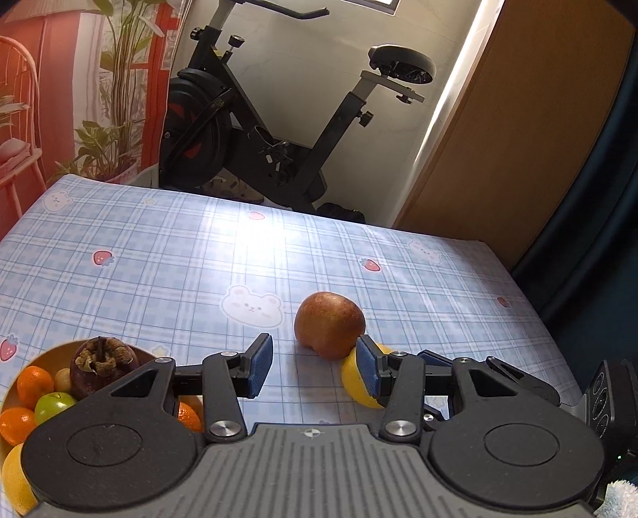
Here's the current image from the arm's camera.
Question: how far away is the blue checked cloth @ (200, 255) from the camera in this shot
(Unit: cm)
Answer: Approx. 33.2 cm.

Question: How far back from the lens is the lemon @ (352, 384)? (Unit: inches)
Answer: Approx. 9.5 in.

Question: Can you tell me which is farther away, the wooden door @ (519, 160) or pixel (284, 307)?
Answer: The wooden door @ (519, 160).

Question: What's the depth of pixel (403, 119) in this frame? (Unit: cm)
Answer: Approx. 106.0 cm.

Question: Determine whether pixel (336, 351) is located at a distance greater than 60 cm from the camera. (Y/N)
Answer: N.

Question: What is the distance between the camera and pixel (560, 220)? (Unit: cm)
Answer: Approx. 51.5 cm.

